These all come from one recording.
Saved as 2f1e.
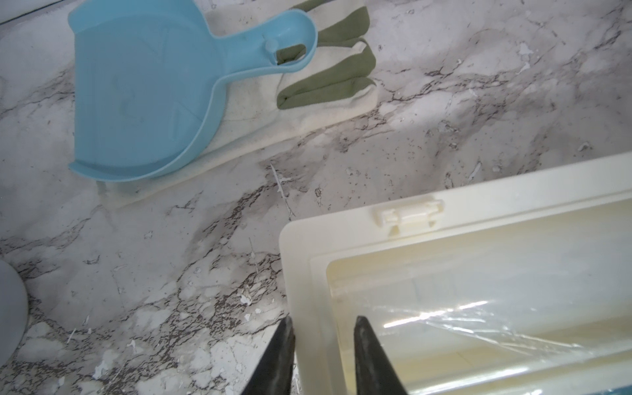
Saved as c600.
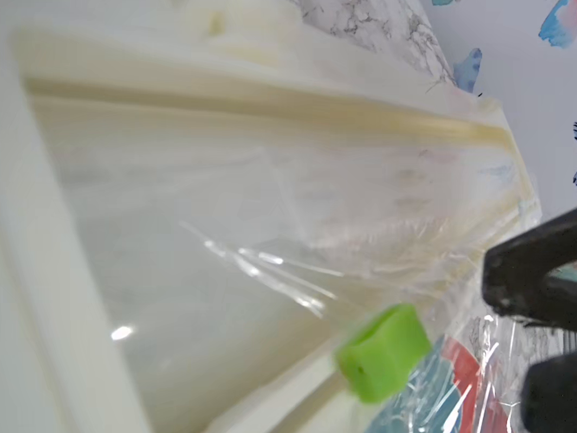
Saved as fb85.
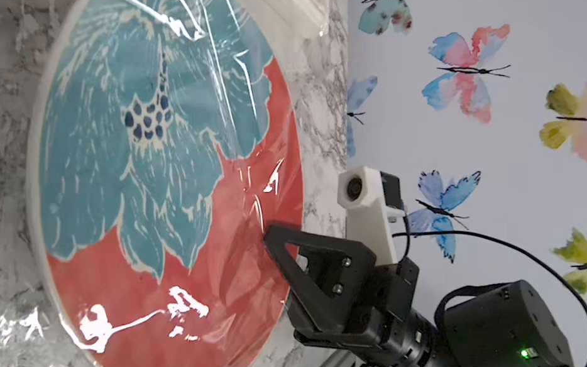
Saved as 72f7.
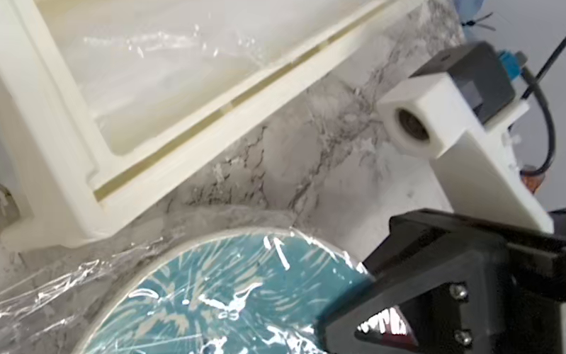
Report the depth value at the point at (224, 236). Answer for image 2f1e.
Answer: 17.7cm
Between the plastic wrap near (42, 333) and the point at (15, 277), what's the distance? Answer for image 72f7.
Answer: 2.5cm
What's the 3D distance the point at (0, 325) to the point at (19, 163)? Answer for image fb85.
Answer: 7.1cm
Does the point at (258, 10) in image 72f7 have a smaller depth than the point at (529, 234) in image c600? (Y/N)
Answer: N
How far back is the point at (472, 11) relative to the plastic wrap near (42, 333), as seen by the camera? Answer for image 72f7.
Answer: 53.7cm
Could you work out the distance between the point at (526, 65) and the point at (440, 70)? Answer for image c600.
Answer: 17.2cm
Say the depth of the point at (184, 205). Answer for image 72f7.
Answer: 25.7cm
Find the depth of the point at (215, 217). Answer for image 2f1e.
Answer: 17.9cm
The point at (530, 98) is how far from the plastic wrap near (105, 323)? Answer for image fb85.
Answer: 73.8cm
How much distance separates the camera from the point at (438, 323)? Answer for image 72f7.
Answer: 26.1cm
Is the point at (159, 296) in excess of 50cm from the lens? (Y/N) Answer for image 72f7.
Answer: N
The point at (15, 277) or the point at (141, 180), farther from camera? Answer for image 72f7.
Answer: the point at (15, 277)
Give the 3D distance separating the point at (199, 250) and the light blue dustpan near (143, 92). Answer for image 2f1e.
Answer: 13.0cm
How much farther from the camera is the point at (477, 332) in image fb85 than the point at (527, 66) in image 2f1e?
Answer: 12.3cm
